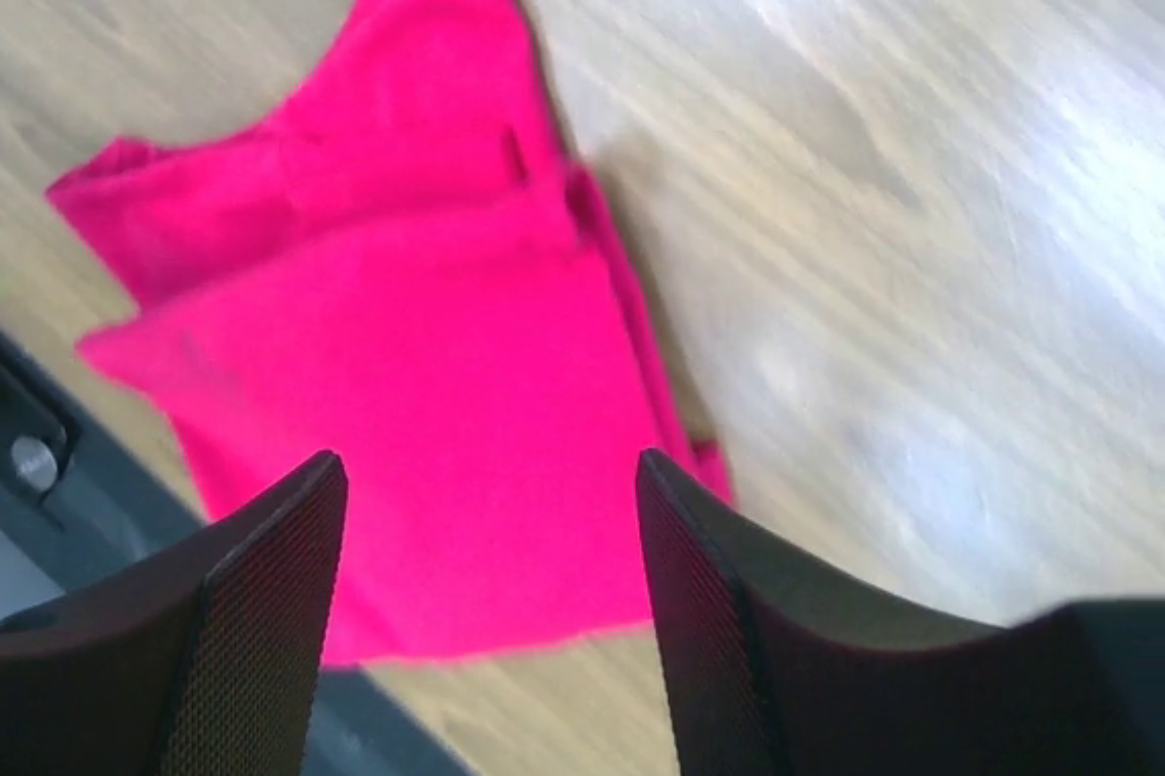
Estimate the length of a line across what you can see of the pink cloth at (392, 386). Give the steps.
Physical span ≈ 21.6 cm
Edges: (271, 115), (509, 649)
Apparent span = sqrt((509 - 271)^2 + (649 - 115)^2) = 585 px
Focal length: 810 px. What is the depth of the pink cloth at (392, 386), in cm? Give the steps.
Distance = focal length * physical span / apparent span = 810 * 21.6 / 585 = 29.9 cm
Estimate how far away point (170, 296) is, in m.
0.33
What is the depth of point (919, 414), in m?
0.25
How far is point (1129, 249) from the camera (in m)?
0.21
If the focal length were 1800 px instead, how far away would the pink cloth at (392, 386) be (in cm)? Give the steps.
Distance = focal length * physical span / apparent span = 1800 * 21.6 / 585 = 66.5 cm
